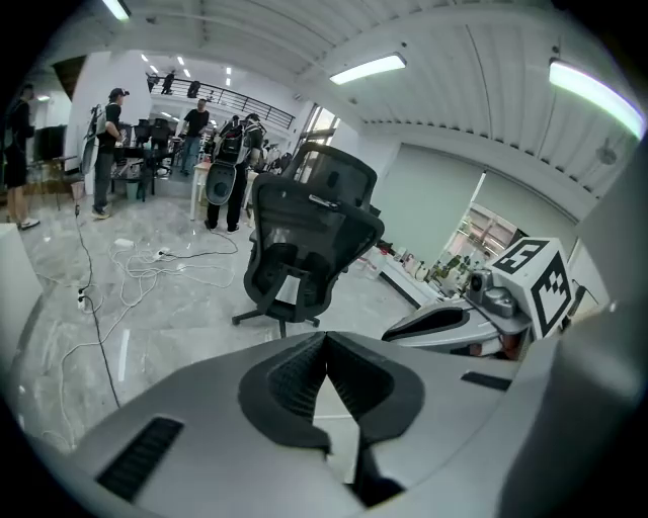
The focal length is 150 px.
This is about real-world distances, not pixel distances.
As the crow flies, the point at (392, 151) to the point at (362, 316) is 3.18 meters.
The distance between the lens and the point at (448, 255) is 2.30 meters.
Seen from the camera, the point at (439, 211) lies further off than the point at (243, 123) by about 0.97 meters.
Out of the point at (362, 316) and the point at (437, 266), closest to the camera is the point at (362, 316).
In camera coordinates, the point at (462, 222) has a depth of 1.97 meters.
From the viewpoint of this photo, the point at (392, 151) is 2.62 meters away.
